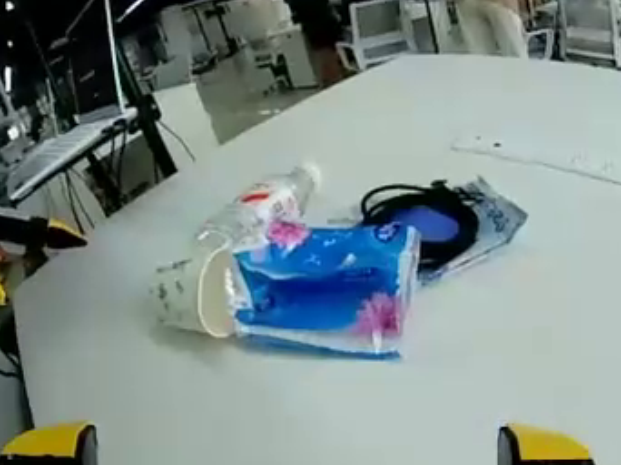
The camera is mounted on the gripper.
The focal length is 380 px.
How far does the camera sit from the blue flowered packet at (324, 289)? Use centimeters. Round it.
around 27 cm
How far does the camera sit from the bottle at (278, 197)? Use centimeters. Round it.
around 38 cm
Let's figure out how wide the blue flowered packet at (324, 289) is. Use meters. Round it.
around 0.13 m
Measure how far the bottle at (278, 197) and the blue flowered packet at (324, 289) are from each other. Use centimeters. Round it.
around 14 cm
